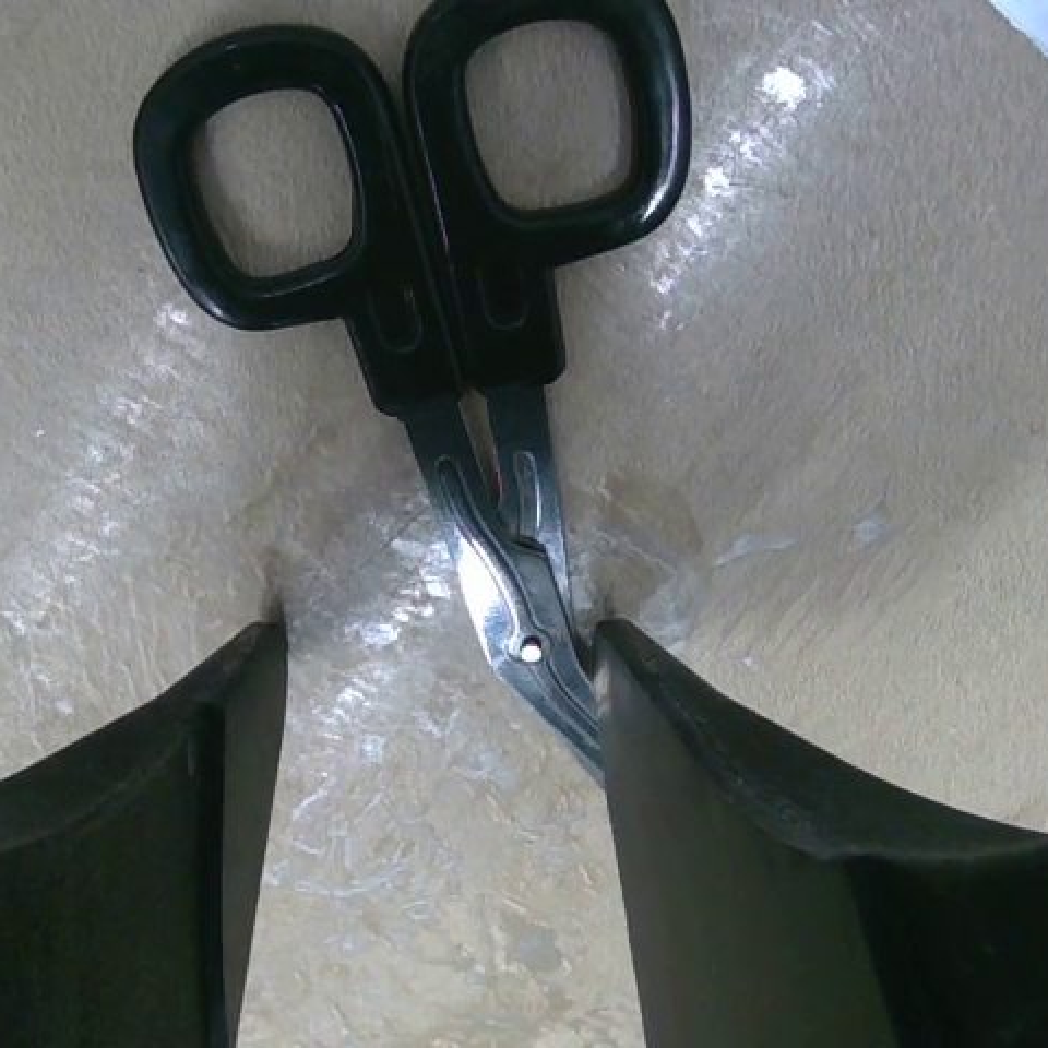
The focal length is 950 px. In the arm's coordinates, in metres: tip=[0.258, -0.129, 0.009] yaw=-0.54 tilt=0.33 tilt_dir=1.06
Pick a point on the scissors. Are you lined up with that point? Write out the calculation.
Scissors: at (435, 284)
Spot straight below the gripper: (440, 624)
Gap right in the picture ≈ 0.001 m
Gap up in the picture ≈ 0.057 m
Picture right, in the arm's axes = (cos(yaw), sin(yaw)) = (cos(-0.54), sin(-0.54)) = (0.858, -0.514)
Picture up, in the arm's axes = (-sin(yaw), cos(yaw)) = (0.514, 0.858)
Move = gap right · picture right + gap up · picture up = 0.001 · (0.858, -0.514) + 0.057 · (0.514, 0.858) = (0.030, 0.048) m
New position = tip + move = (0.258, -0.129) + (0.030, 0.048) = (0.288, -0.081) m
Length of the move = √(0.030² + 0.048²) = 0.057 m
Lined up (within 0.02 m)? 0.057 ≥ 0.02, so no
